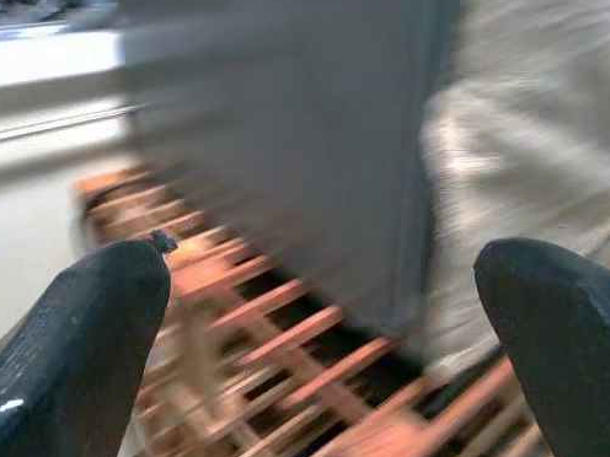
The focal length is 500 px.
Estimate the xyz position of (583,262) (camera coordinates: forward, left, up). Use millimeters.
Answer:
(79, -43, -5)

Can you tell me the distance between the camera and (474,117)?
0.279 m

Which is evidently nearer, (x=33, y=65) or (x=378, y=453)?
(x=378, y=453)

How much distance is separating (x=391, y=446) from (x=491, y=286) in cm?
24.9

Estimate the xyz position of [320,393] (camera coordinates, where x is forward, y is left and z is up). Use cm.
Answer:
(36.7, -1.1, -11.8)

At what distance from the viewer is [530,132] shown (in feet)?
1.022

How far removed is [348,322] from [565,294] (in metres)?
0.346

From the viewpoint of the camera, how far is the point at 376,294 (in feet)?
1.237

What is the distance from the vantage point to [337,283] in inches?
16.06

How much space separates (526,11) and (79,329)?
281 millimetres

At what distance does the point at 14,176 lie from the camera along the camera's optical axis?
1.824 feet

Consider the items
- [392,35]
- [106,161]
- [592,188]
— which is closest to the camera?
[392,35]

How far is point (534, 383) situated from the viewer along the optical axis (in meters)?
0.086

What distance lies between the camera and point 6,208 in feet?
1.847

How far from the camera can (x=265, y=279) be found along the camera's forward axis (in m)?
0.485

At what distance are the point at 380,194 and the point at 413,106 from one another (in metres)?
0.066

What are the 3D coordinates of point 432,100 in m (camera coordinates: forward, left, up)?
(0.281, -0.071, 0.072)

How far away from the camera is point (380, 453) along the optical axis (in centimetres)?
31.1

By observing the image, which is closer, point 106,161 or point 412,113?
point 412,113

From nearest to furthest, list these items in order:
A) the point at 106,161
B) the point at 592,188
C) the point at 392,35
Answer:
the point at 392,35, the point at 592,188, the point at 106,161

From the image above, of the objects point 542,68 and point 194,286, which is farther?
point 194,286

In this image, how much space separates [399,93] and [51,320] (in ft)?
0.861

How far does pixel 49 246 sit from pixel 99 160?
12.3 cm
